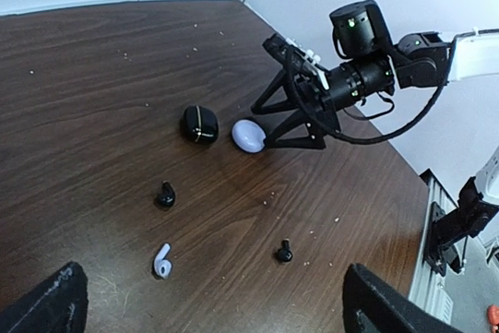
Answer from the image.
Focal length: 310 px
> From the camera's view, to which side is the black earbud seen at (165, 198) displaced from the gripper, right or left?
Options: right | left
left
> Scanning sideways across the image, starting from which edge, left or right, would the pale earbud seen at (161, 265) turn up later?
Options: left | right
right
